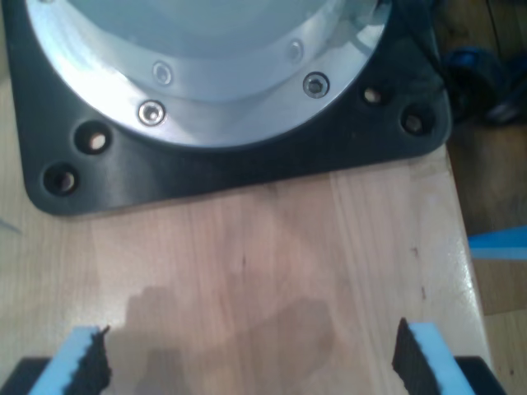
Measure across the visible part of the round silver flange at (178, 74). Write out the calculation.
Real size ≈ 9.5 cm
Edge pixels: (58, 74), (358, 74)
Size in the image = 358 - 58 = 300 px
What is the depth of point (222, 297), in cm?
17.7
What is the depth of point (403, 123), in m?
0.182
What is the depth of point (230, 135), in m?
0.157
